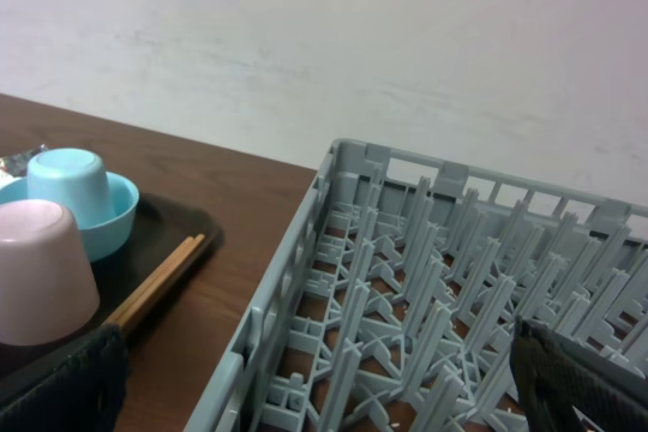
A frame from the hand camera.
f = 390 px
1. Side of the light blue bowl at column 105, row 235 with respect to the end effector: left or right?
left
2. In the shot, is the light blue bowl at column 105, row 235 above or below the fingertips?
above
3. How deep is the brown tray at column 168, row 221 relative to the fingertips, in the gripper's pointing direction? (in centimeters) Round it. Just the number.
31
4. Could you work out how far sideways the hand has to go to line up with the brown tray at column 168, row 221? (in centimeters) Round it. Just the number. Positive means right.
-16
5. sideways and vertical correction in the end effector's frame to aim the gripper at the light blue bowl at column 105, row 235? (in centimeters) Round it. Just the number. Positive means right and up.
[-18, -9]
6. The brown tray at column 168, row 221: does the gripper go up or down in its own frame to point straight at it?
down
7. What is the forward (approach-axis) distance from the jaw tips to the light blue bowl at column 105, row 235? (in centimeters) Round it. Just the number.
23
